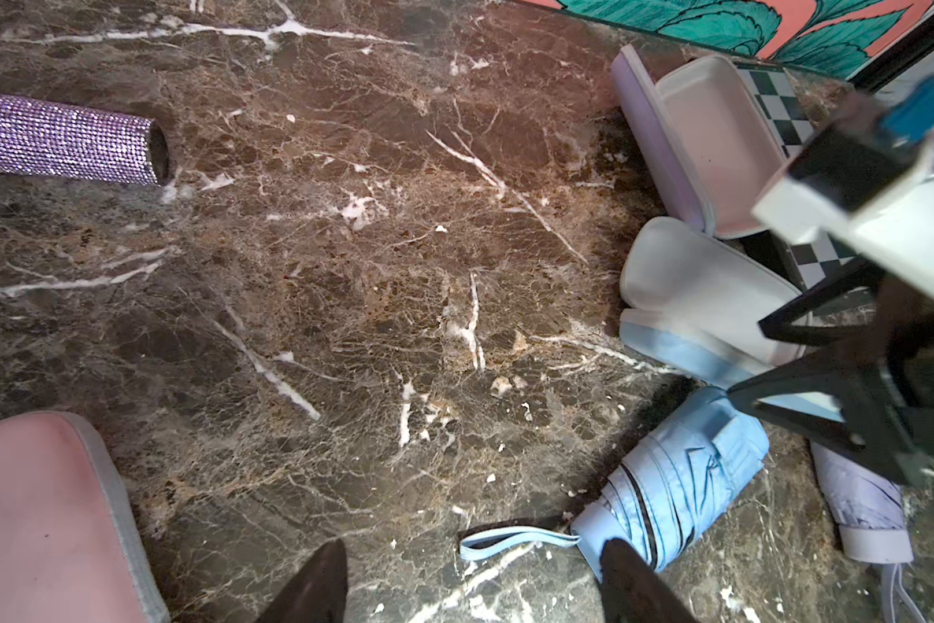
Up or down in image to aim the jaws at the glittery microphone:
Up
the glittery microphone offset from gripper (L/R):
23 centimeters to the left
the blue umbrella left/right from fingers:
14 centimeters to the right
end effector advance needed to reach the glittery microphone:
17 centimeters
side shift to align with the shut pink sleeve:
18 centimeters to the left
